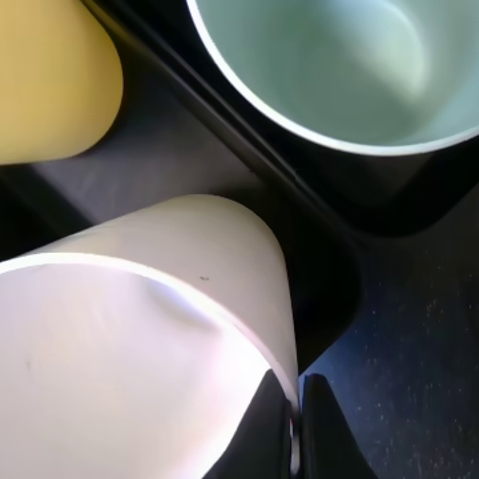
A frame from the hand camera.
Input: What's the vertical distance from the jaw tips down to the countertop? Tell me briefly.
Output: The drop is 7.2 cm.
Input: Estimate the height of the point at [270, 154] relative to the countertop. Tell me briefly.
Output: Its height is 0.0 cm.
